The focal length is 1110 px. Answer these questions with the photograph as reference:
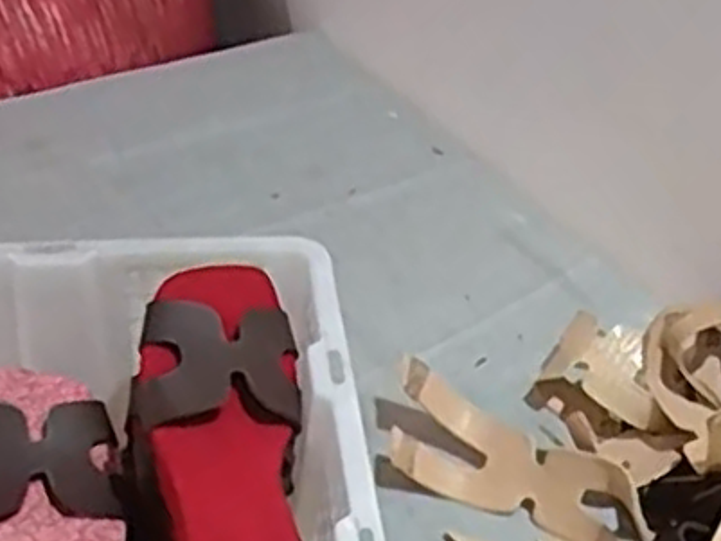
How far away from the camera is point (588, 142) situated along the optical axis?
94.1cm

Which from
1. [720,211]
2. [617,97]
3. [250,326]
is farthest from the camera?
[617,97]

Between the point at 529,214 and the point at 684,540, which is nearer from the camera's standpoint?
the point at 684,540

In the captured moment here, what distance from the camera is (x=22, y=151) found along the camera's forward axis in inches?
38.45

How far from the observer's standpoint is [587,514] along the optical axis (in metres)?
0.693

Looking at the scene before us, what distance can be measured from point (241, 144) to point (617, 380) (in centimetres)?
43.8

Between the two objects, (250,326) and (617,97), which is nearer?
(250,326)

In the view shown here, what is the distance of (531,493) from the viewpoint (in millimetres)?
708

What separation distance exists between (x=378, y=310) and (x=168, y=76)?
1.253ft

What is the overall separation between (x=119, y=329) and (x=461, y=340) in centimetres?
28.4

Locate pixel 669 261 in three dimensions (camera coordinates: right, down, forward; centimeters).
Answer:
(24.0, -0.7, 85.3)

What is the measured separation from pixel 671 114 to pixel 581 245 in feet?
0.411

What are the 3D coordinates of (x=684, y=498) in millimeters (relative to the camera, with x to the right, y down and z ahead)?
(199, 140, 667)

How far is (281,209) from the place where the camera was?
0.952 m

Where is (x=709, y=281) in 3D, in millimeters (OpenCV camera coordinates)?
(264, 8, 830)

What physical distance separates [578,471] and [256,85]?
545 mm

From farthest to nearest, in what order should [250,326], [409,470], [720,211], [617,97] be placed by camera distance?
1. [617,97]
2. [720,211]
3. [409,470]
4. [250,326]

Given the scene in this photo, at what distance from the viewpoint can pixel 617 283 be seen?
87.0 centimetres

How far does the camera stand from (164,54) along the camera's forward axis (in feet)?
3.765

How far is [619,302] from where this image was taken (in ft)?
2.842

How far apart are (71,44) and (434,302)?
0.471 meters

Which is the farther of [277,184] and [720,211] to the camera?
[277,184]

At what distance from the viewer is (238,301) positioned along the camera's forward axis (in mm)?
604
